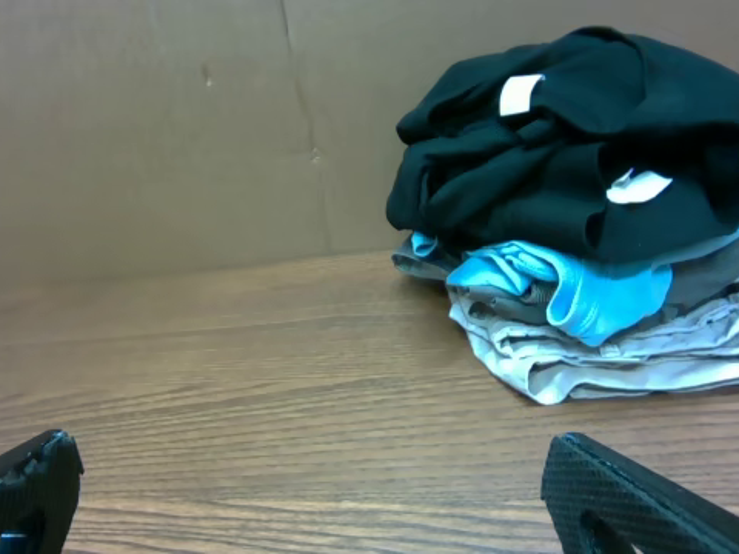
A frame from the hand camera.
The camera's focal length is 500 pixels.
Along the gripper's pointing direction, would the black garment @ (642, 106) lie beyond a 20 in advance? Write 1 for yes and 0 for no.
0
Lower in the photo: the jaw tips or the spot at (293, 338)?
The jaw tips
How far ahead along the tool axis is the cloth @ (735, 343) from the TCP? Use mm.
203 mm
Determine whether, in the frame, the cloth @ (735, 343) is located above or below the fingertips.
Above
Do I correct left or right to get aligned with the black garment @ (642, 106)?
Right
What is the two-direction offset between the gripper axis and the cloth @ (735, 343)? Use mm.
Right by 273 mm and down by 103 mm
